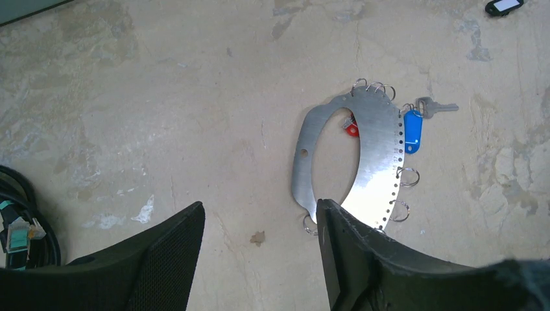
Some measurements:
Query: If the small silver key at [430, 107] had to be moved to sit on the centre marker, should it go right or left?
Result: Left
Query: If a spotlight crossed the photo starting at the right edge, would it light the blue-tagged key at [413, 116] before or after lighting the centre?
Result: Before
